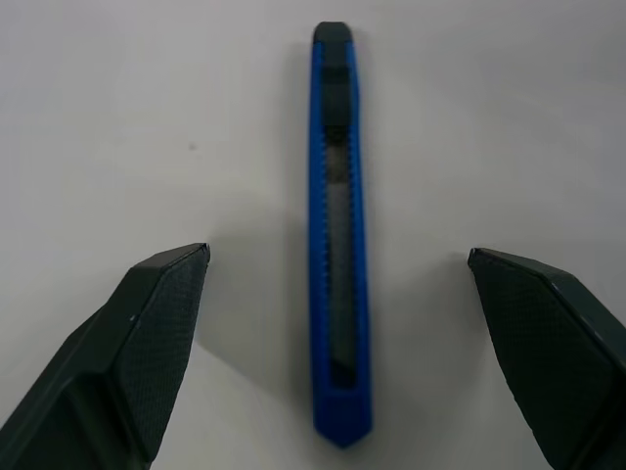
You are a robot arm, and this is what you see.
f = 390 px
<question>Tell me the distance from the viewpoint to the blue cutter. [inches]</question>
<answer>3.8</answer>
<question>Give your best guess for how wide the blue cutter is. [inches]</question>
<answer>0.5</answer>
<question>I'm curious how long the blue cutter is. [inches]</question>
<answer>4.5</answer>
